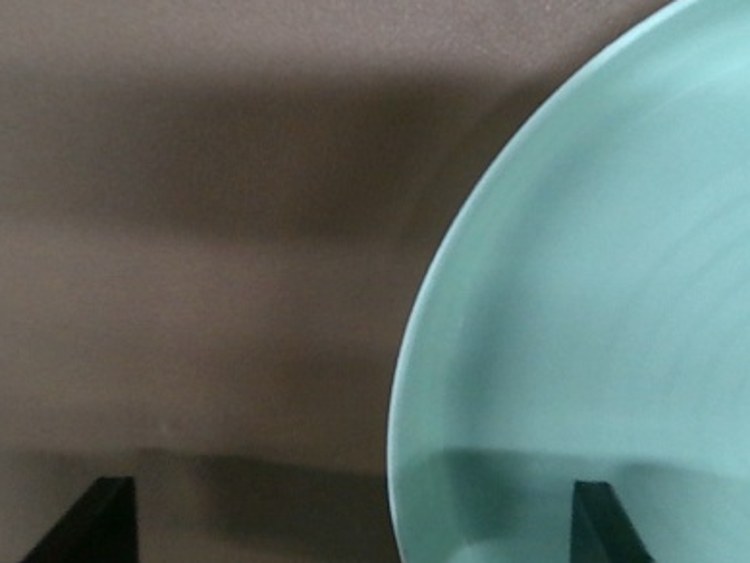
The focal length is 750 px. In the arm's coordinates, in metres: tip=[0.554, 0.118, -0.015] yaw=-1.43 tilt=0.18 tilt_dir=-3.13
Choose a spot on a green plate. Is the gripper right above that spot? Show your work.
Green plate: at (720, 294)
Spot straight below the gripper: (356, 499)
Offset right in the picture ≈ 0.071 m
Offset up in the picture ≈ 0.052 m
Picture right, in the arm's axes = (cos(yaw), sin(yaw)) = (cos(-1.43), sin(-1.43)) = (0.140, -0.990)
Picture up, in the arm's axes = (-sin(yaw), cos(yaw)) = (0.990, 0.140)
Move = offset right · picture right + offset up · picture up = 0.071 · (0.140, -0.990) + 0.052 · (0.990, 0.140) = (0.061, -0.063) m
New position = tip + move = (0.554, 0.118) + (0.061, -0.063) = (0.615, 0.055) m
Distance to move = √(0.061² + (-0.063)²) = 0.088 m
Lined up (within 0.02 m)? 0.088 ≥ 0.02, so no
